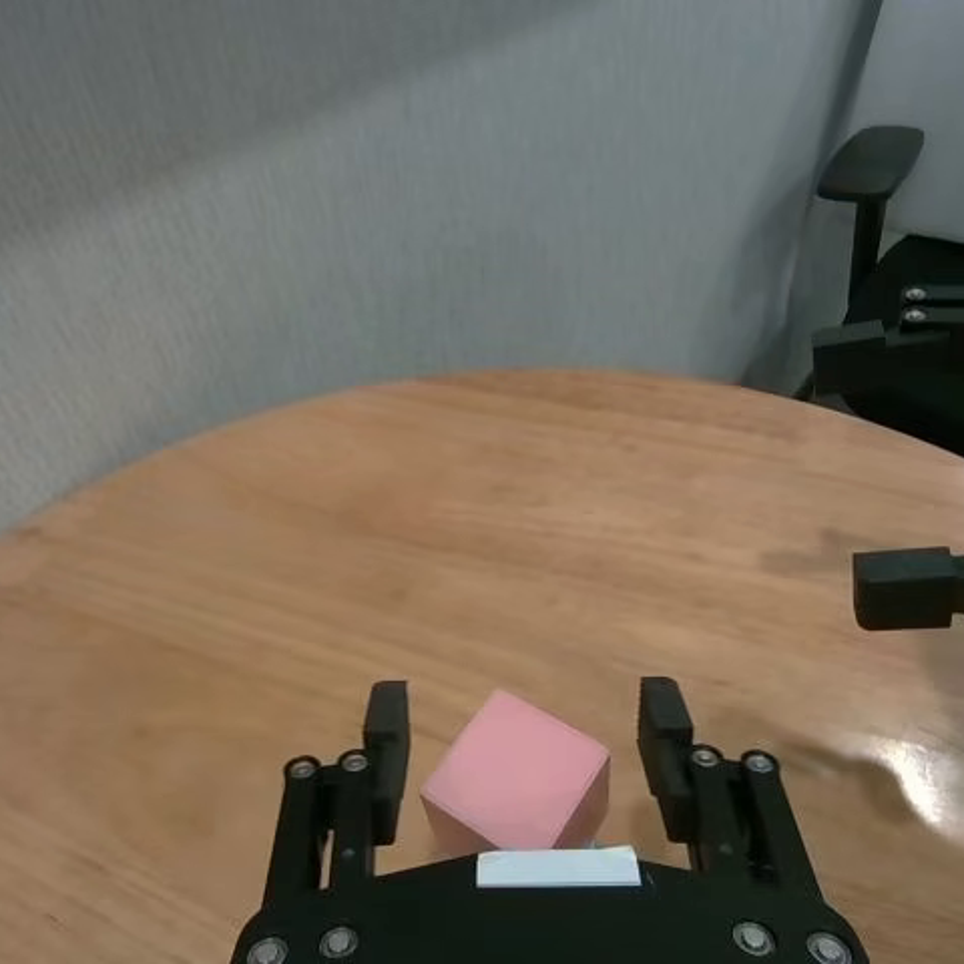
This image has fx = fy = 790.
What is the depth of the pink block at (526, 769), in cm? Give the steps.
Actual size ~ 3.8 cm
Endpoints: (431, 776), (610, 764)
Size in the image = sqrt((610 - 431)**2 + (776 - 764)**2) = 179 px
Distance from the camera = focal length * actual size / size in the image = 790 * 3.8 / 179 = 16.8 cm
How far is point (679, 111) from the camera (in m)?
0.766
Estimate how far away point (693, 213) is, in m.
0.876
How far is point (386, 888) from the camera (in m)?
0.111
